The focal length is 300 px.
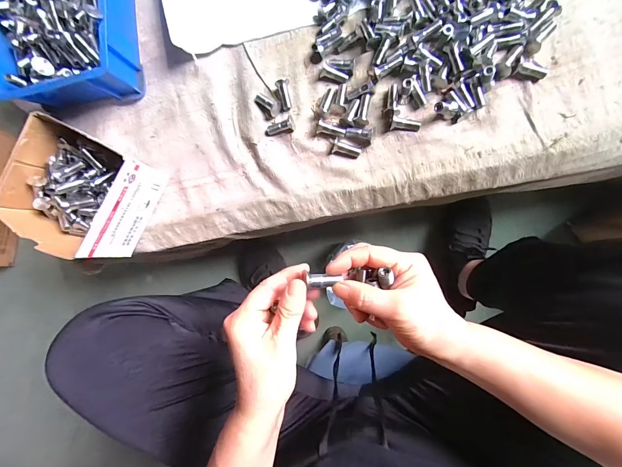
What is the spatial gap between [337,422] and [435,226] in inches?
17.11

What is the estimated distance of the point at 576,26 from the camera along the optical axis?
340 mm

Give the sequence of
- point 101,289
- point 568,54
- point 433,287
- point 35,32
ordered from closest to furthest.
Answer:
1. point 433,287
2. point 568,54
3. point 35,32
4. point 101,289

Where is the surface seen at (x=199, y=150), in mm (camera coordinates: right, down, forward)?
(-154, -115, 413)

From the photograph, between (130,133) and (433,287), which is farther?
(130,133)

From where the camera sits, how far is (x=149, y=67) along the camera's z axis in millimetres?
430

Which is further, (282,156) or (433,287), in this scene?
(282,156)

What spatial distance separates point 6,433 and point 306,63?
138.1 cm

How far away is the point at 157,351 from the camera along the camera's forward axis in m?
0.36

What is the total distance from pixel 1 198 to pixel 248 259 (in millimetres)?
402

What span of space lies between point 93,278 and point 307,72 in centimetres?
79.8

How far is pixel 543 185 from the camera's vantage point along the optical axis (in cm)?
46.8

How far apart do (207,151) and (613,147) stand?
19.34 inches

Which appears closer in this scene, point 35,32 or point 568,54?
point 568,54

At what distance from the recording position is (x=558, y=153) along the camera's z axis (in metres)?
0.34

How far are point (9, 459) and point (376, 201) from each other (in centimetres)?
138.8

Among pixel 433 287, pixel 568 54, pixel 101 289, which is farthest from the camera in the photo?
pixel 101 289

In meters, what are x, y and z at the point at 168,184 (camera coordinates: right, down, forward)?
(-0.200, -0.068, 0.419)

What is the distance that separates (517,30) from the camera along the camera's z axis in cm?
33.6

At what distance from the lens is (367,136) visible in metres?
0.36

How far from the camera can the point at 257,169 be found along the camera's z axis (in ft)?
1.30

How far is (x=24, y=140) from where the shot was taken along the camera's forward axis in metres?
0.37

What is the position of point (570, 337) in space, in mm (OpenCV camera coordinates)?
(275, 110, 317)
